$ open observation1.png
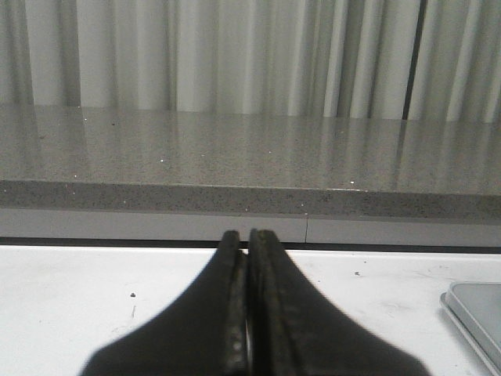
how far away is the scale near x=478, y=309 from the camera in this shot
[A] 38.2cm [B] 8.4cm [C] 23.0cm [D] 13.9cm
A
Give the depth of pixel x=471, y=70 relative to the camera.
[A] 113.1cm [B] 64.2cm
A
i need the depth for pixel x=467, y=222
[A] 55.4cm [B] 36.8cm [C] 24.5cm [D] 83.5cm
A
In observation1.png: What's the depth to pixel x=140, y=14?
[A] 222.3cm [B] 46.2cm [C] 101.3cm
C
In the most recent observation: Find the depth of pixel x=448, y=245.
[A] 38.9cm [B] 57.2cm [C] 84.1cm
B
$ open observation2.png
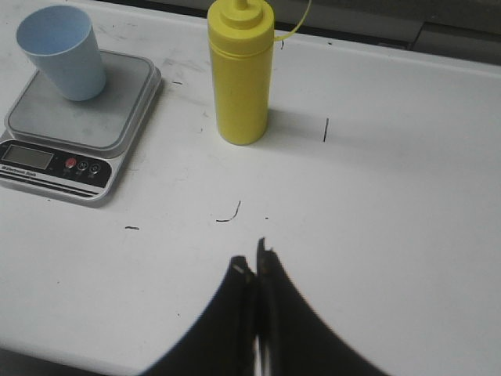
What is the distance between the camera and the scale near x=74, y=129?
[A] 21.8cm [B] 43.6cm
B
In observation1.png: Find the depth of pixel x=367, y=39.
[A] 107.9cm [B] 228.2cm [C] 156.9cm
A
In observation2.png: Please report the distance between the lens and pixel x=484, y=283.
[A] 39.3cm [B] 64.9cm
A
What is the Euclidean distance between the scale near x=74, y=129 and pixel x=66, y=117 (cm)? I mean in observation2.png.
2.0cm
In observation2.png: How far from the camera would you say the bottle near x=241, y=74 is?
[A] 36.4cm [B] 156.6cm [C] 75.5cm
A
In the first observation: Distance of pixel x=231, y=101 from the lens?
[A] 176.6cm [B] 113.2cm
B
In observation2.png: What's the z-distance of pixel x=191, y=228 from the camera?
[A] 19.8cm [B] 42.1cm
B
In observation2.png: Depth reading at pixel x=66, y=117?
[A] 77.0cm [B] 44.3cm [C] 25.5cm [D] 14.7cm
B
